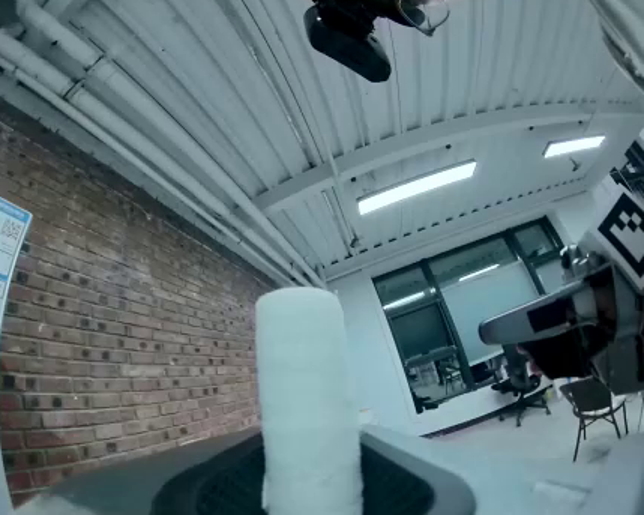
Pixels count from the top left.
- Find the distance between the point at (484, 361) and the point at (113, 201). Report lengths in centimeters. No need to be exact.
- 418 centimeters
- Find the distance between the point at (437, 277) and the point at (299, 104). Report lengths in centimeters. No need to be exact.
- 300 centimeters
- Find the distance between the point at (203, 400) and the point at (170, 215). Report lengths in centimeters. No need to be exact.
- 120 centimeters
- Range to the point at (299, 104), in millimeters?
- 1482 millimeters
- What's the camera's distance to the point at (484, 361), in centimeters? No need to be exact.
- 264 centimeters
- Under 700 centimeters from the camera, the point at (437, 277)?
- yes
